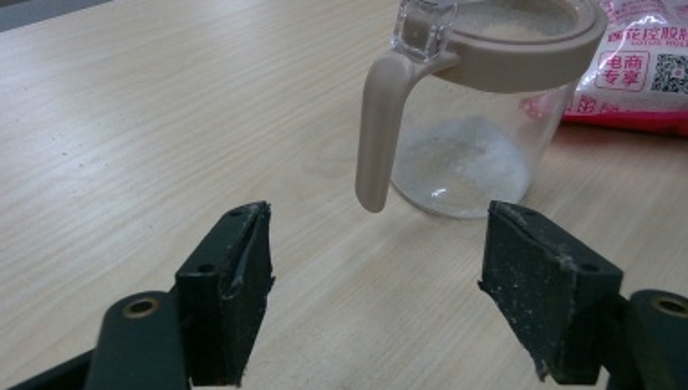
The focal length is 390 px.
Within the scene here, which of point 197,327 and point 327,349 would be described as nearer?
point 197,327

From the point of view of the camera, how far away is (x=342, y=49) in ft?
1.075

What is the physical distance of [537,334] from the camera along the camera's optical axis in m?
0.080

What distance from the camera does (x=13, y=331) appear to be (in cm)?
16.1

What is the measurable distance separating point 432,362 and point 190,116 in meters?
0.212

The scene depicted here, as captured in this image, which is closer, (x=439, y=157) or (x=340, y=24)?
(x=439, y=157)

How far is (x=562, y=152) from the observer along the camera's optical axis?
236 millimetres

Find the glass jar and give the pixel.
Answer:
(479, 120)

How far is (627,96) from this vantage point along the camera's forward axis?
0.225 meters

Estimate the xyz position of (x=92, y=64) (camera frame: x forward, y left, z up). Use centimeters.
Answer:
(31.3, 20.0, 10.4)

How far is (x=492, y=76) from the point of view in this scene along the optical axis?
139 mm

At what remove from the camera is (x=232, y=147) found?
0.789 feet

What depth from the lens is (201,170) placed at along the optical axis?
8.92 inches

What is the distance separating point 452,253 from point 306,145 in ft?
0.362

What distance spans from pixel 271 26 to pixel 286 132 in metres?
0.161

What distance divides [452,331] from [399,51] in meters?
0.111

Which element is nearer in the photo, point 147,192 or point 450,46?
point 450,46

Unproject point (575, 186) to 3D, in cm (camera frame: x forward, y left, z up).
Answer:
(21.7, -12.9, 0.4)
